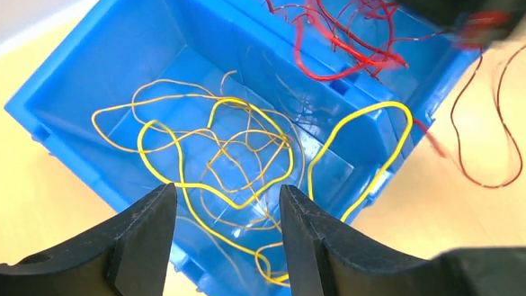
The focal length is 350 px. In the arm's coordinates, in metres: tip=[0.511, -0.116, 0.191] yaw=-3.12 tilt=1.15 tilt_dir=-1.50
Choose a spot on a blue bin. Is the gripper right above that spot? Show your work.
Blue bin: pixel (179, 20)
Going straight down, the gripper lands at: (257, 218)
Offset right in the picture ~ -0.058 m
Offset up in the picture ~ 0.159 m
Picture right, in the arm's axes = (cos(yaw), sin(yaw)) = (cos(-3.12), sin(-3.12)) = (-1.000, -0.022)
Picture up, in the arm's axes = (-sin(yaw), cos(yaw)) = (0.022, -1.000)
Move = offset right * picture right + offset up * picture up = -0.058 * (-1.000, -0.022) + 0.159 * (0.022, -1.000) = (0.061, -0.158) m
Goal = tip + move = (0.511, -0.116) + (0.061, -0.158) = (0.572, -0.274) m
Distance to move = sqrt(0.061**2 + (-0.158)**2) = 0.169 m
Lined up (within 0.02 m)? 0.169 >= 0.02, so no
